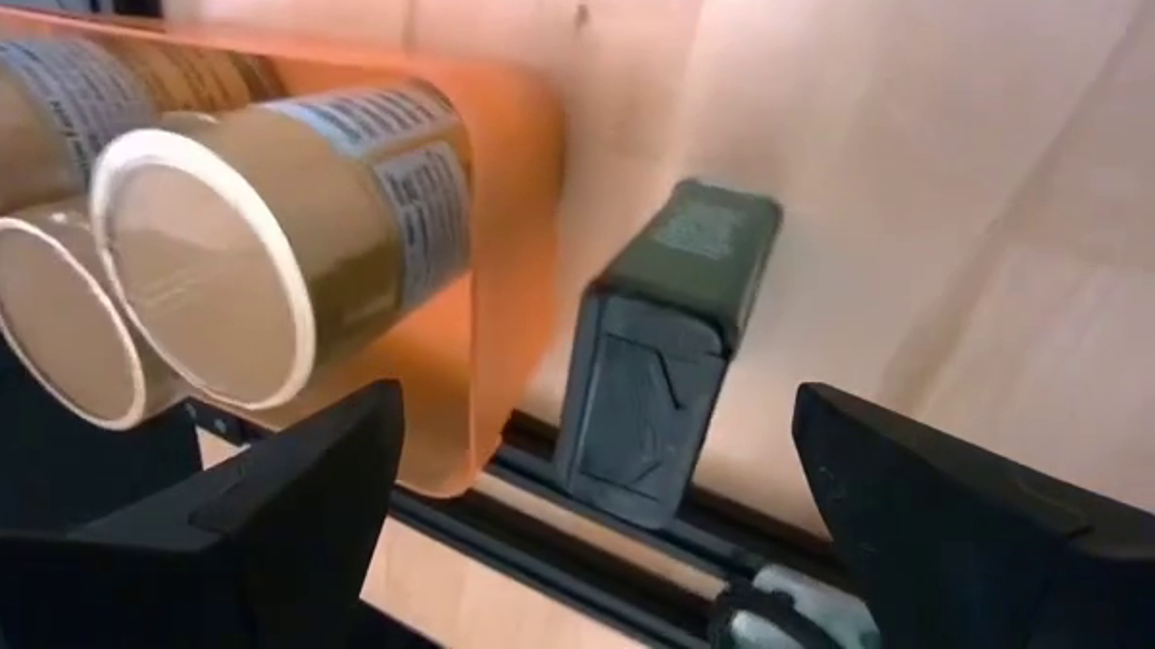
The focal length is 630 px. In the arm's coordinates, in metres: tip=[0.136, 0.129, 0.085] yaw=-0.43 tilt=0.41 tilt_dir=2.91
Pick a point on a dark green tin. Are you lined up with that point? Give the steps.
Dark green tin: at (667, 373)
Where the gripper would land: (633, 369)
Error right in the image ≈ 0.007 m
Error up in the image ≈ 0.001 m
Image right, in the arm's axes = (cos(yaw), sin(yaw)) = (cos(-0.43), sin(-0.43)) = (0.909, -0.417)
Image up, in the arm's axes = (-sin(yaw), cos(yaw)) = (0.417, 0.909)
Move = error right · image right + error up · image up = 0.007 · (0.909, -0.417) + 0.001 · (0.417, 0.909) = (0.007, -0.002) m
Goal = tip + move = (0.136, 0.129) + (0.007, -0.002) = (0.143, 0.127) m
Distance to move = √(0.007² + (-0.002)²) = 0.007 m
Lined up (within 0.02 m)? 0.007 < 0.02, so yes
